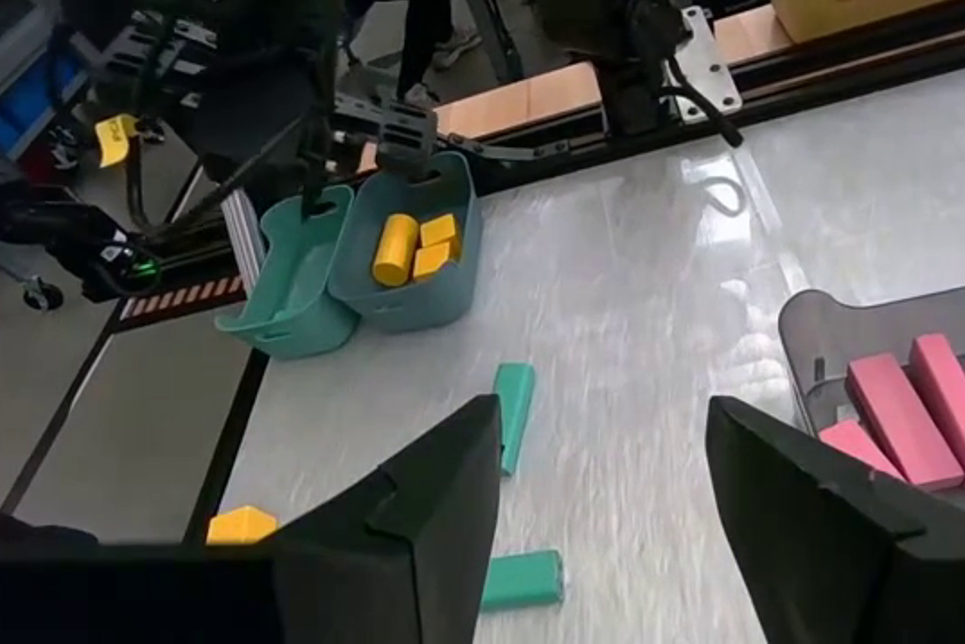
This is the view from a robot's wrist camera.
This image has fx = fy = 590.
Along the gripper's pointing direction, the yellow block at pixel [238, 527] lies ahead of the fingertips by 0.210 meters.
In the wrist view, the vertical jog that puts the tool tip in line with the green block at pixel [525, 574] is 0.187 meters down.
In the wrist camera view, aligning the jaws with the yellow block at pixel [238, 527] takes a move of 0.211 meters left and 0.204 meters down.
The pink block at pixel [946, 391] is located 0.266 meters from the end effector's fingertips.
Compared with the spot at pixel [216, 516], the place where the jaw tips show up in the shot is higher.
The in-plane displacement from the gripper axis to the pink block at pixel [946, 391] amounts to 0.191 meters right and 0.081 meters down.
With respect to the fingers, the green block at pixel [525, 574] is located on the left.
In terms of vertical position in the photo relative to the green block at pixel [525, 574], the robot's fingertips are further up.
